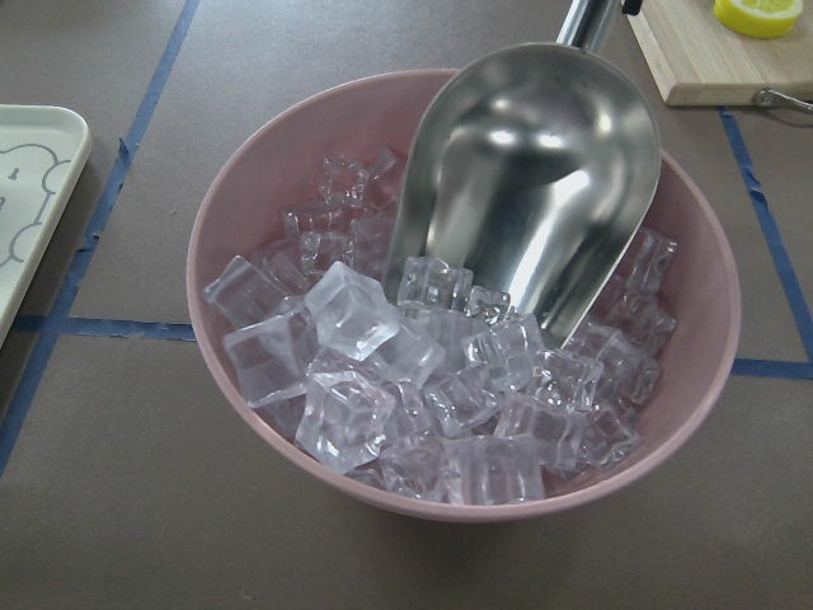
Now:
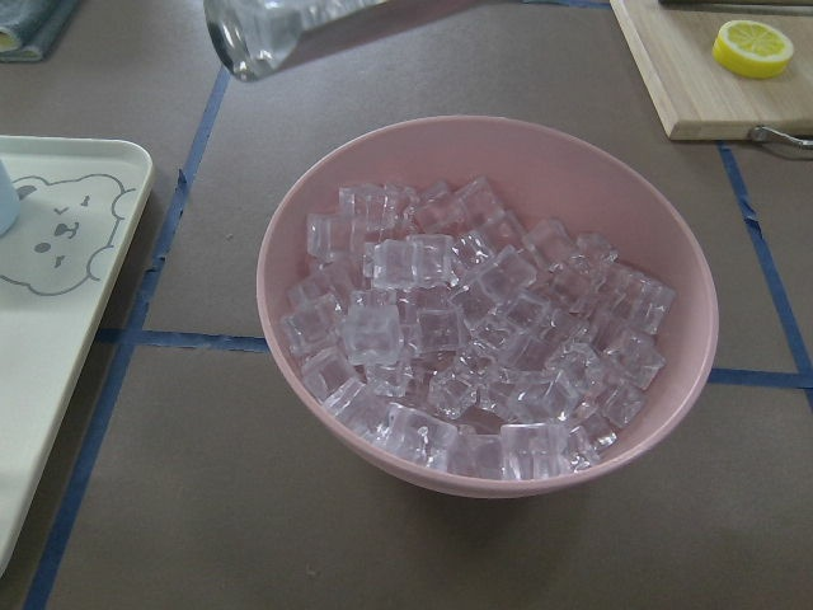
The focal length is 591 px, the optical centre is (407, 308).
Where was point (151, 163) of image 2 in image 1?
[88, 132]
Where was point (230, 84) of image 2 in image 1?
[184, 47]
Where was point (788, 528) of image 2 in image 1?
[798, 540]
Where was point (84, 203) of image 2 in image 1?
[12, 176]
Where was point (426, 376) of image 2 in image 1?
moved
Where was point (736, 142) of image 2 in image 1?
[739, 108]
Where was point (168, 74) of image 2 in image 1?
[115, 36]
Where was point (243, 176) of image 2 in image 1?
[191, 145]
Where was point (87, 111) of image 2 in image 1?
[22, 76]
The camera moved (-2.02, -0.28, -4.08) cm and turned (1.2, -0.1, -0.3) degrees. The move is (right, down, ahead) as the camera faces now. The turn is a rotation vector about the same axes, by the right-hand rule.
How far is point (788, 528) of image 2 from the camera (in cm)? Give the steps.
Same point in image 1: (798, 540)
Lens distortion: small
Without the rotation = (798, 540) rotated by (-1.2, 0.1, 0.3) degrees = (802, 557)
Parallax in y = 557 - 528 = 29 px
Pixels from centre = 557 - 308 = 249 px
Depth = (focal length * move down - pixels from centre * move ahead) / parallax = (591 * (-0.28) - 249 * (-4.08)) / 29 = (-165.48 - (-1015.92)) / 29 = 850.44 / 29 = 29.3 cm
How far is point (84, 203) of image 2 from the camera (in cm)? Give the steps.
Same point in image 1: (12, 176)
Lens distortion: small
Without the rotation = (12, 176) rotated by (-1.2, 0.1, 0.3) degrees = (16, 187)
Parallax in x = 16 - 84 = -68 px
Pixels from centre = 16 - 407 = -391 px
Depth = (focal length * move right - pixels from centre * move ahead) / parallax = (591 * (-2.02) - (-391) * (-4.08)) / (-68) = (-1193.82 - 1595.28) / (-68) = -2789.1 / (-68) = 41.0 cm
